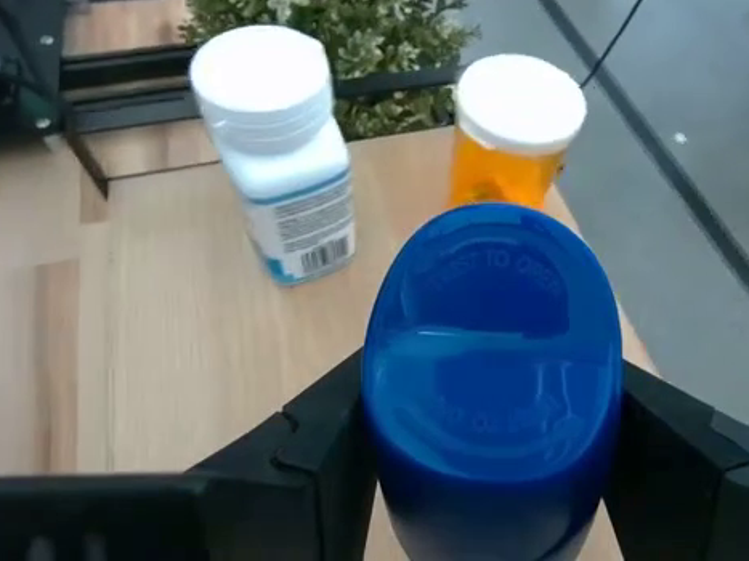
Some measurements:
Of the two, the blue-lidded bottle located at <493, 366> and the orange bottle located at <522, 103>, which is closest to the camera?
the blue-lidded bottle
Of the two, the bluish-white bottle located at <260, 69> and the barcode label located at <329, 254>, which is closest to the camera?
the bluish-white bottle
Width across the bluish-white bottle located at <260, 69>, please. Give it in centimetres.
3.7 cm
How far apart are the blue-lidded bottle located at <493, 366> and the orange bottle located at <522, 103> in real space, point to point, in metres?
0.130 m
